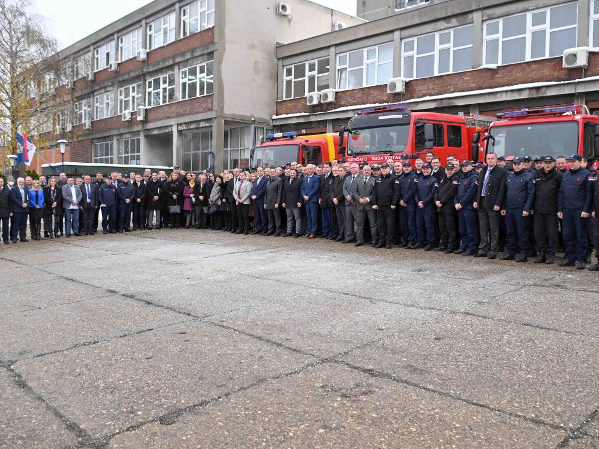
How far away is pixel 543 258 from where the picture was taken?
32.9ft

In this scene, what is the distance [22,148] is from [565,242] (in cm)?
2379

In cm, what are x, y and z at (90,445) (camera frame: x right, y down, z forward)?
(-128, 135, 342)

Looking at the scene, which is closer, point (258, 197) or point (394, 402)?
point (394, 402)

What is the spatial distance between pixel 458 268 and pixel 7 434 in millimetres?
7484

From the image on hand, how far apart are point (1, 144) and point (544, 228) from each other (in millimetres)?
32586

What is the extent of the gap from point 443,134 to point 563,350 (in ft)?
32.3

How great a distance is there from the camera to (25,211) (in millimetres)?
15445

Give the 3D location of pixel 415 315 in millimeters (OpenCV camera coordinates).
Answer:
(1322, 1037, 6306)

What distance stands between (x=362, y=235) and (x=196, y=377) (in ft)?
29.4

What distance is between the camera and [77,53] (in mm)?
44788

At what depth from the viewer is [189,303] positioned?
7.09 meters

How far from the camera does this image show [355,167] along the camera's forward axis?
43.0 ft

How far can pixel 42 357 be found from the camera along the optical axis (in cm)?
507

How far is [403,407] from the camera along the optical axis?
3881 mm

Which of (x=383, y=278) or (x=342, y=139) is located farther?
(x=342, y=139)

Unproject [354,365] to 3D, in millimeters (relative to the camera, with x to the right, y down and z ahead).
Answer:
(463, 1200, 4701)

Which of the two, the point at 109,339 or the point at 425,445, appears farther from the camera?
the point at 109,339

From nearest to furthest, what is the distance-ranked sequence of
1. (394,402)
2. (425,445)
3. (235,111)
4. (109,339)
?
(425,445) < (394,402) < (109,339) < (235,111)

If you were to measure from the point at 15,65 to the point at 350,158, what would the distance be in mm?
25399

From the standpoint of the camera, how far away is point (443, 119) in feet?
46.3

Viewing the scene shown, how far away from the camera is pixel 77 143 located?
45.1 m

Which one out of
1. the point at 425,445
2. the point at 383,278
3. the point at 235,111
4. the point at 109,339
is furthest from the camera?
the point at 235,111
